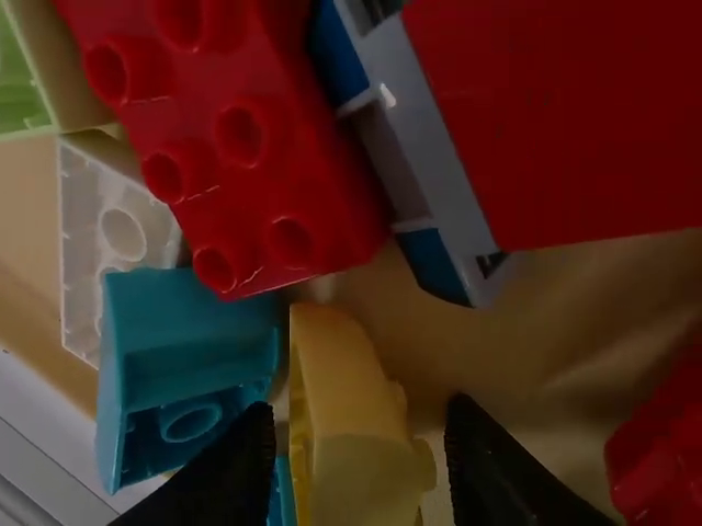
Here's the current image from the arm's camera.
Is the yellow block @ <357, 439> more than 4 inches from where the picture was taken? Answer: no
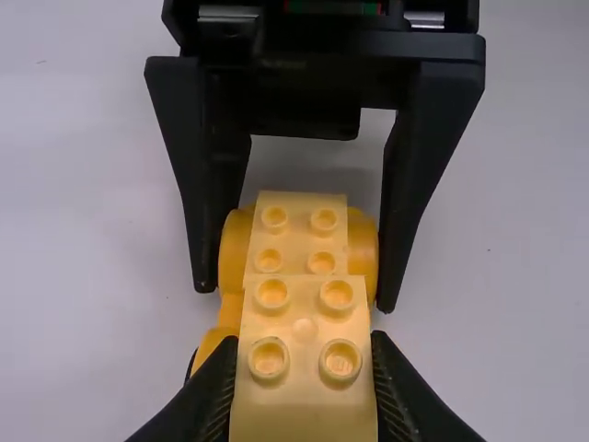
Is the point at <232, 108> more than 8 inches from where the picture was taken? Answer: no
